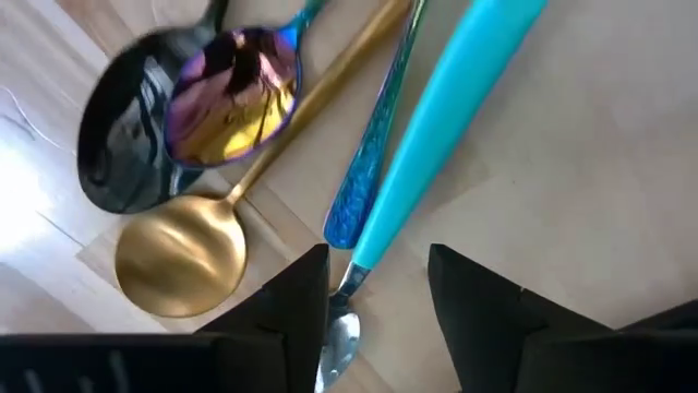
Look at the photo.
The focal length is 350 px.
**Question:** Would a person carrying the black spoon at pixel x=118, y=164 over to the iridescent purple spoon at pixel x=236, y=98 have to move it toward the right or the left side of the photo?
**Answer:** right

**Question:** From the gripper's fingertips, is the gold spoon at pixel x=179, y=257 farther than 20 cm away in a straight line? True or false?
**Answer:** false

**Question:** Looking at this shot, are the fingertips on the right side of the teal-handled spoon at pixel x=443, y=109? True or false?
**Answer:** false

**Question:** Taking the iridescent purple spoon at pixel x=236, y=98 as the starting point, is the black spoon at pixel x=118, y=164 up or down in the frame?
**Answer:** down

